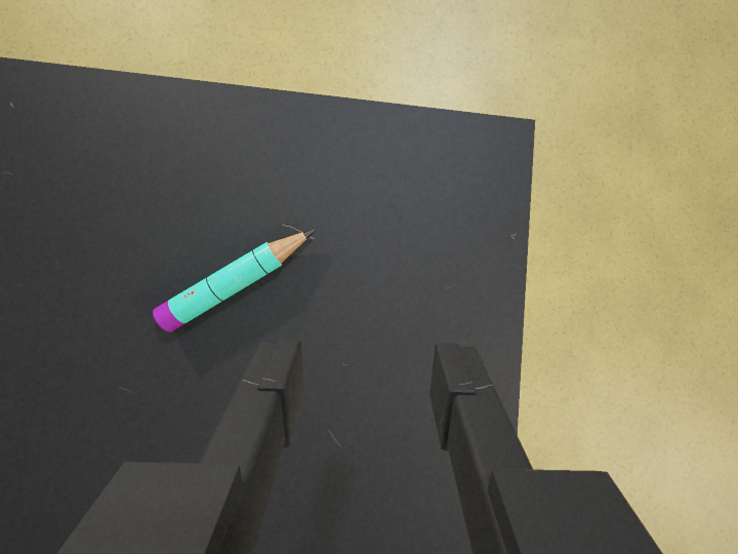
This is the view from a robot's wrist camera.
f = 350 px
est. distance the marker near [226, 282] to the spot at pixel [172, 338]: 5.8 cm
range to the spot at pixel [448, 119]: 26.2 cm
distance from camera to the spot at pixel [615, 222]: 27.1 cm
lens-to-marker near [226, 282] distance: 22.7 cm
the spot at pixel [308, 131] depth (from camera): 25.3 cm
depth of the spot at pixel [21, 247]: 23.5 cm
